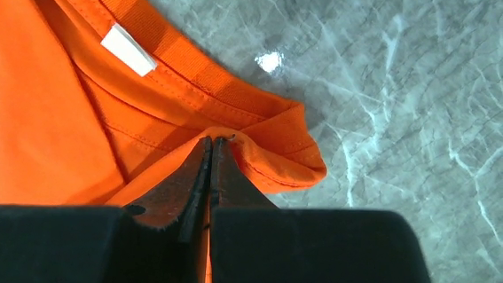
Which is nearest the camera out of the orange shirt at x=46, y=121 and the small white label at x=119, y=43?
The small white label
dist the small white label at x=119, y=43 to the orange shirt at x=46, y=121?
About 0.075 metres
